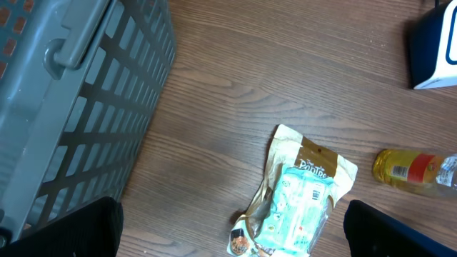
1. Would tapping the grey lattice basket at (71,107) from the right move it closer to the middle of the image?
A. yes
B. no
B.
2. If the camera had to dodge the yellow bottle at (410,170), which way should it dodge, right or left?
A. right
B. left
B.
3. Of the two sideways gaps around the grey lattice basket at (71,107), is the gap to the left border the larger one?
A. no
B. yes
A.
